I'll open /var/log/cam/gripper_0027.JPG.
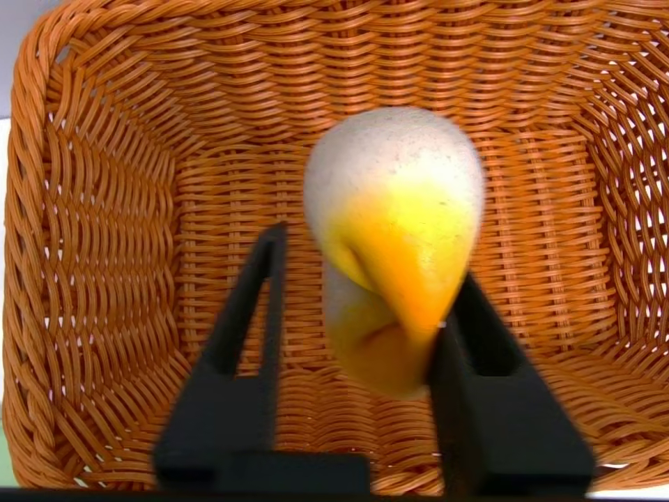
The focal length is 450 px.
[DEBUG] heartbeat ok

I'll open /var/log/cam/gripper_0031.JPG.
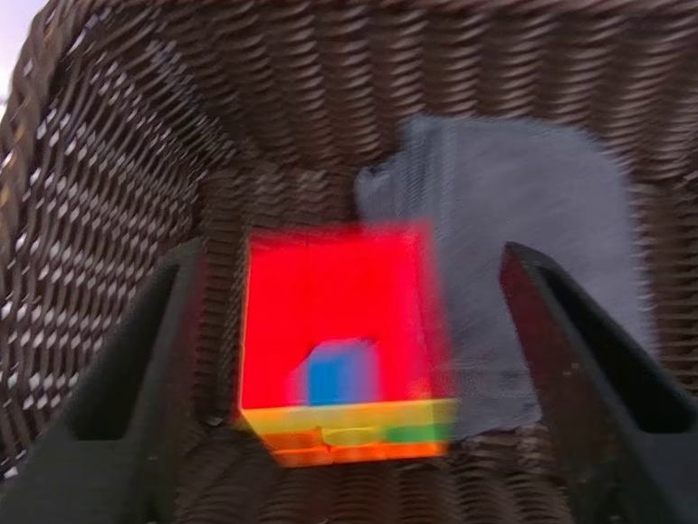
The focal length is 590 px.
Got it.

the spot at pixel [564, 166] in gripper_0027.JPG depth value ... 24.7 cm
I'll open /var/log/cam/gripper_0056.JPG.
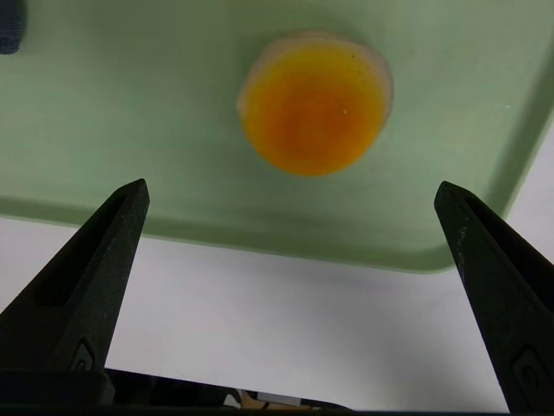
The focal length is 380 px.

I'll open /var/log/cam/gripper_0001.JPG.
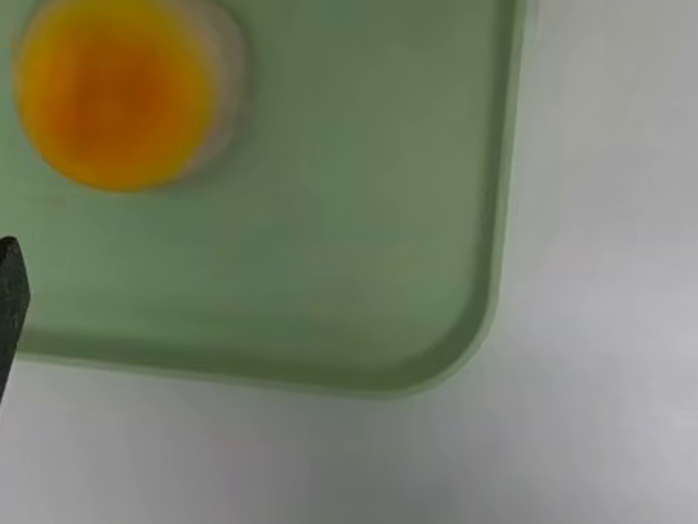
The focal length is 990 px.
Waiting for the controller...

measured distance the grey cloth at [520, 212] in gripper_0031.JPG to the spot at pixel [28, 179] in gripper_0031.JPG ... 18.0 cm
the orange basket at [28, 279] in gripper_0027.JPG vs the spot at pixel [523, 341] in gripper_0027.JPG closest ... The orange basket at [28, 279] in gripper_0027.JPG
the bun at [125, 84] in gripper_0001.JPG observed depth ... 25.2 cm
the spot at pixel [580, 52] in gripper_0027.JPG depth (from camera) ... 21.2 cm
